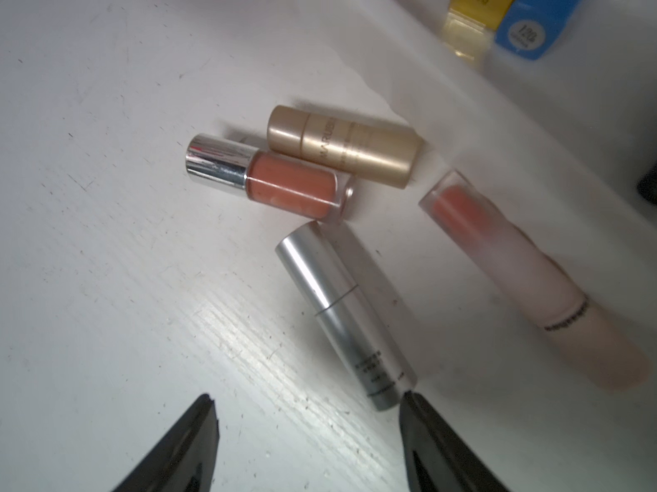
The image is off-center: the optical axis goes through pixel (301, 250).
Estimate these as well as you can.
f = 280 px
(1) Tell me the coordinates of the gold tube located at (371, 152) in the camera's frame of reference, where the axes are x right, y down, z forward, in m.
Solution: (0.027, -0.037, 0.115)
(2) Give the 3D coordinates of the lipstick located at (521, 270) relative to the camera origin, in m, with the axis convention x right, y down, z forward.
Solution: (0.082, 0.008, 0.107)
